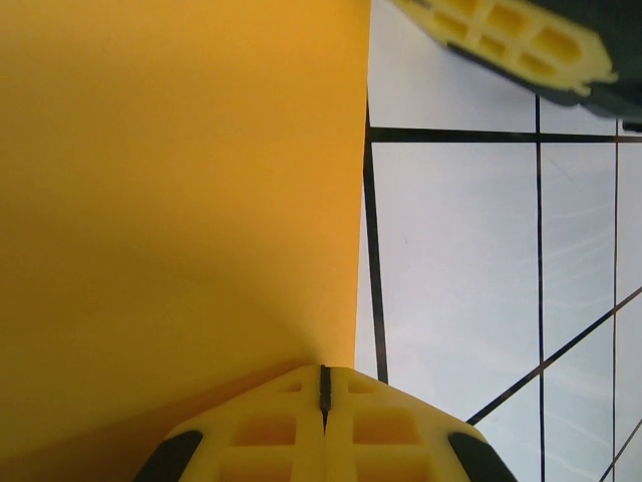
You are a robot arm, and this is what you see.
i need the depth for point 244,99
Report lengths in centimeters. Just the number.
7.7
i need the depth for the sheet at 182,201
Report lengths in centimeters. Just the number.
7.1
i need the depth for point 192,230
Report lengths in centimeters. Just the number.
7.3
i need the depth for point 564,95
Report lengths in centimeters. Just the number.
10.5
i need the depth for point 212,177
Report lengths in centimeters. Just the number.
7.4
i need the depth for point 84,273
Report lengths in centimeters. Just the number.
6.2
